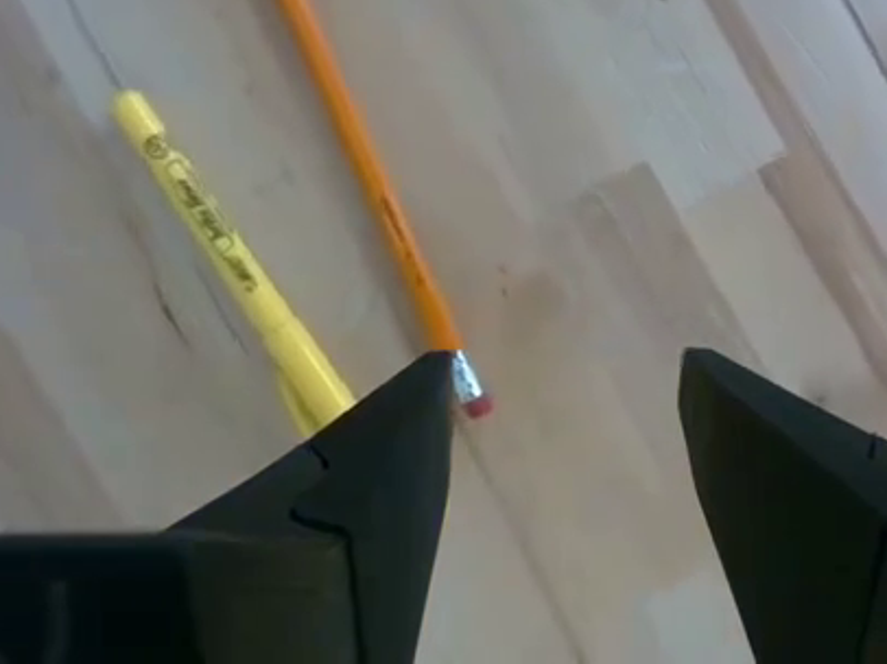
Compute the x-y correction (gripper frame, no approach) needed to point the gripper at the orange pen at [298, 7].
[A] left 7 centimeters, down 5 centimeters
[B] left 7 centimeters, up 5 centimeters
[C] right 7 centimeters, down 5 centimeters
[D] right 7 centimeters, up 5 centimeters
B
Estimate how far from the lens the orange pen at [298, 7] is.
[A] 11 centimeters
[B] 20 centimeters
B
